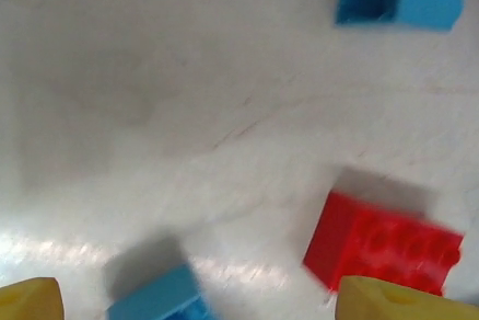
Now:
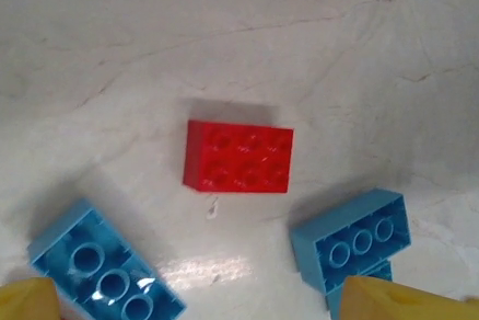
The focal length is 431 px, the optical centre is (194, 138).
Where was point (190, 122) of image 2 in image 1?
[333, 194]
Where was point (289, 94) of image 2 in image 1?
[458, 180]
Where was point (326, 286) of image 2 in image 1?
out of view
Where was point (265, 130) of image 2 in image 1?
[430, 231]
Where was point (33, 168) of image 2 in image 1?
[134, 215]
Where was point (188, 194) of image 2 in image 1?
[305, 277]
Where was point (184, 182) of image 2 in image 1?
[304, 262]
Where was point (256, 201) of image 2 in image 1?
hidden
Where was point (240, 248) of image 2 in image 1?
out of view
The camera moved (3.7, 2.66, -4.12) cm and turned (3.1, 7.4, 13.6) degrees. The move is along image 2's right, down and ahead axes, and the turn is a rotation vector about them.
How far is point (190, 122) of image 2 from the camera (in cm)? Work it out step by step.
Same point in image 1: (333, 194)
Lens distortion: small
With the camera's turn undone = (333, 194) rotated by (-3.1, -7.4, -13.6) degrees = (286, 188)
Disparity in x = 286 - 190 = 96 px
Pixels from centre = 286 - 194 = 92 px
Depth = (focal length * move right - pixels from centre * move ahead) / disparity = (431 * 3.7 - 92 * (-4.12)) / 96 = (1594.7 - (-379.04)) / 96 = 1973.74 / 96 = 20.6 cm
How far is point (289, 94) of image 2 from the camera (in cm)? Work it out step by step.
Same point in image 1: (458, 180)
Lens distortion: small
With the camera's turn undone = (458, 180) rotated by (-3.1, -7.4, -13.6) degrees = (393, 147)
Disparity in x = 393 - 289 = 104 px
Pixels from centre = 393 - 194 = 199 px
Depth = (focal length * move right - pixels from centre * move ahead) / disparity = (431 * 3.7 - 199 * (-4.12)) / 104 = (1594.7 - (-819.88)) / 104 = 2414.58 / 104 = 23.2 cm
